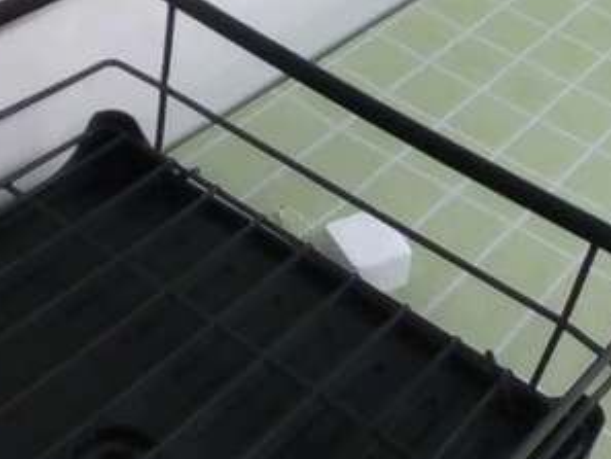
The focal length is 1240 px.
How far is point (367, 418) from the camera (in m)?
0.550
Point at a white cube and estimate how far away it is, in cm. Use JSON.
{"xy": [361, 243], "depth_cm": 60.8}
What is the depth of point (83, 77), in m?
0.615
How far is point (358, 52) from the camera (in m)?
0.794
